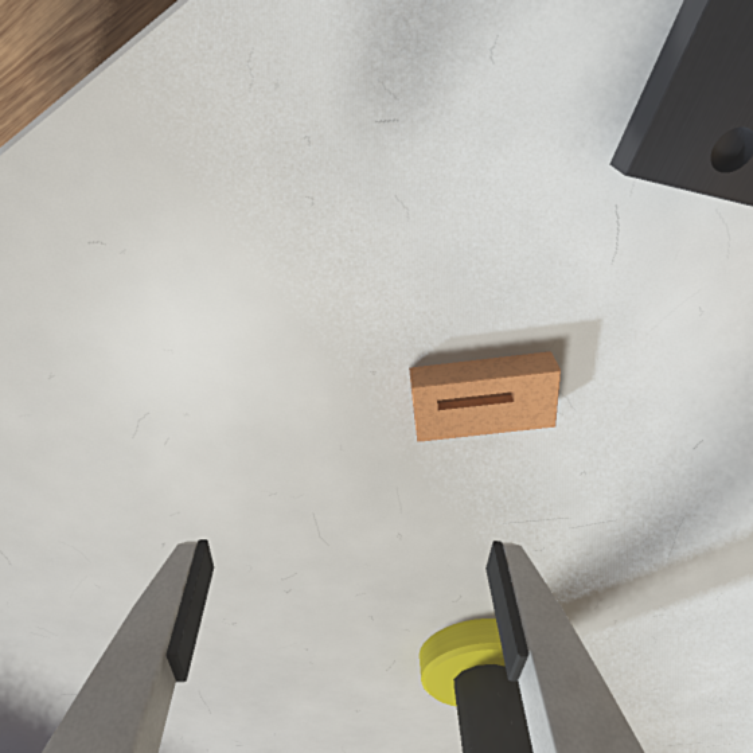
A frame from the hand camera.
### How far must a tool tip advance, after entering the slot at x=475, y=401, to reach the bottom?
0.5 cm

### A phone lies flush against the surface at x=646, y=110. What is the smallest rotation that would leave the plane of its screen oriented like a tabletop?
90 degrees

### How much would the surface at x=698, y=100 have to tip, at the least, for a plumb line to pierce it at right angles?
0 degrees

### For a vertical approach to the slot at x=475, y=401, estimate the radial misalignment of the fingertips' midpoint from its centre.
6.7 cm

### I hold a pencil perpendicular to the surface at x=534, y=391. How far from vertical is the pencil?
0 degrees

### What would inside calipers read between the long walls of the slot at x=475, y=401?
0.6 cm

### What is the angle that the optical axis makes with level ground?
54 degrees

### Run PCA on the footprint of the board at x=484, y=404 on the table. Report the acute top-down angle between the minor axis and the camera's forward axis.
7 degrees

